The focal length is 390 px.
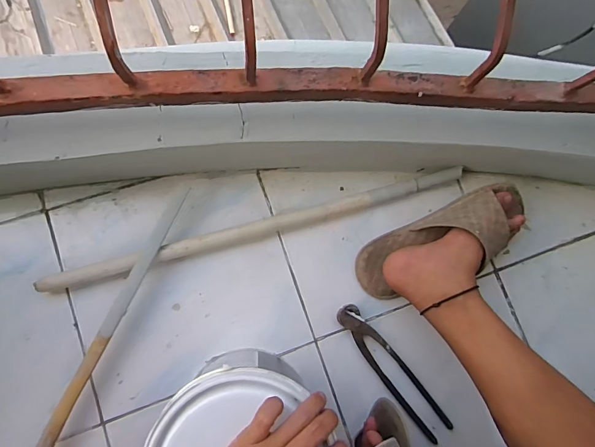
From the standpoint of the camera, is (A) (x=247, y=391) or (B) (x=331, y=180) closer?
(A) (x=247, y=391)

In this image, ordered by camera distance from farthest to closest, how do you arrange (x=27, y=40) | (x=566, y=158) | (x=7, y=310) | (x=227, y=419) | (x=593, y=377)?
1. (x=27, y=40)
2. (x=566, y=158)
3. (x=593, y=377)
4. (x=7, y=310)
5. (x=227, y=419)

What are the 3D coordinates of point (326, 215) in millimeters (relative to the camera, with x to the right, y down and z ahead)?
(42, -12, 584)

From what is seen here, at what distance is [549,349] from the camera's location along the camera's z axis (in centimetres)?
61.1

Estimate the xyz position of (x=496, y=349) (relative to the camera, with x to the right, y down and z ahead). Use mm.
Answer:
(239, 150, 470)

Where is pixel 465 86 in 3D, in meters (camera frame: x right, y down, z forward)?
(0.200, -0.164, 0.468)

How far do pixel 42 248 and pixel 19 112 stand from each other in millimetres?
205

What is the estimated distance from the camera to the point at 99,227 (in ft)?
1.809

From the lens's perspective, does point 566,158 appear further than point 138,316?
Yes

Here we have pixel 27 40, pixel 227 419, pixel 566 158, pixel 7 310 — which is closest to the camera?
pixel 227 419

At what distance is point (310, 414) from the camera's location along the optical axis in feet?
1.115

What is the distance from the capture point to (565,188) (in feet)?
2.109

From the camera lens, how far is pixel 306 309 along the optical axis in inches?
22.54

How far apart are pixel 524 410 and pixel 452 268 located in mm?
176

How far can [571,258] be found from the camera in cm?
64.4

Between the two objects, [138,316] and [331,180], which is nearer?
[138,316]

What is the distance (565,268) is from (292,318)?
45.5 centimetres

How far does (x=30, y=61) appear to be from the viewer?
48.4 centimetres

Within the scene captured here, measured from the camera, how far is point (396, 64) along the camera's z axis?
1.806ft

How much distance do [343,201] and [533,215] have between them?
318mm

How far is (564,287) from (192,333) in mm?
586

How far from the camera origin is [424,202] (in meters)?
0.618

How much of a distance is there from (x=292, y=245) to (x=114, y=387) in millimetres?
307
